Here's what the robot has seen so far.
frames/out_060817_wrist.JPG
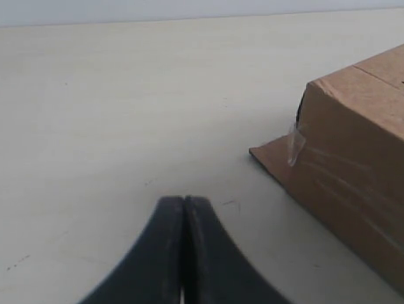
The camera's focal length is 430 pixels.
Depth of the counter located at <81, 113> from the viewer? 44.4 cm.
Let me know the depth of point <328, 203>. 32.2 cm.
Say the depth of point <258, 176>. 37.7 cm.
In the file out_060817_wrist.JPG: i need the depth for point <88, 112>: 44.8 cm.
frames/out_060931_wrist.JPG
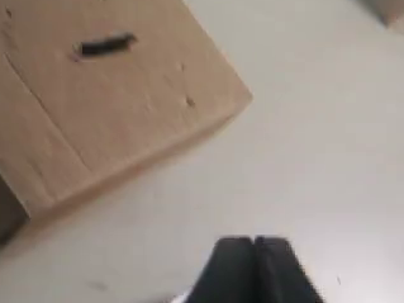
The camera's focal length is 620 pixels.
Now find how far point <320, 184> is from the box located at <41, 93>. 36.2 cm.
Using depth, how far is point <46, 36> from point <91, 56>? 2.4 cm.
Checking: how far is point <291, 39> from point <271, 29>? 3.3 cm.
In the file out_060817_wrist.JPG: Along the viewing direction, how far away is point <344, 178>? 30.1 cm.
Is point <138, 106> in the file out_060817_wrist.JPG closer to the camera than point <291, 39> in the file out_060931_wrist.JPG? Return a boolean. True
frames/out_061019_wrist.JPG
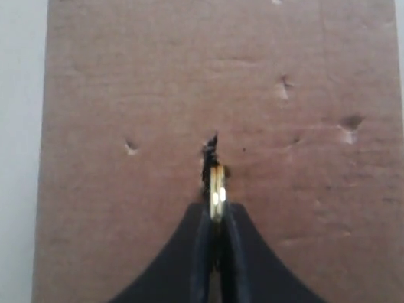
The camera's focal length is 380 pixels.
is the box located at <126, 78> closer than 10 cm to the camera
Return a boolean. False
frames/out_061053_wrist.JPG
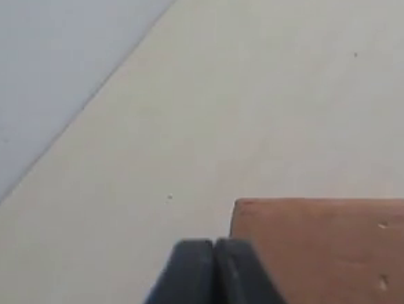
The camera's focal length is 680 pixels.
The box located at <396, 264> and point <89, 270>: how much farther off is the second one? 20.8 cm.
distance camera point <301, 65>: 61.0 cm.
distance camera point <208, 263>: 10.7 cm.
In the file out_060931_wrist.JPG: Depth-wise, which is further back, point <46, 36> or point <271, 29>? Point <271, 29>.
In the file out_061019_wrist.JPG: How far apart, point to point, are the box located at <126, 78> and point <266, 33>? 5.6 cm.
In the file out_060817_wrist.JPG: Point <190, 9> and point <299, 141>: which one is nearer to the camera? Point <299, 141>.
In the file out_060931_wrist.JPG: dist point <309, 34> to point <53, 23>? 50.0 cm.
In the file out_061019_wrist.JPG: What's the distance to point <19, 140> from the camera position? 27.2 cm.
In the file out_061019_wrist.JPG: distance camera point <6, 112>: 27.6 cm.
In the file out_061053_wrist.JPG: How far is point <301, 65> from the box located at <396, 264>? 27.8 cm.
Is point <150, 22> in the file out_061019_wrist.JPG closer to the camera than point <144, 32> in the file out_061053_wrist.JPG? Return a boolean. True
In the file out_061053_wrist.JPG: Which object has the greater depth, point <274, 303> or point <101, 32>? Point <101, 32>.
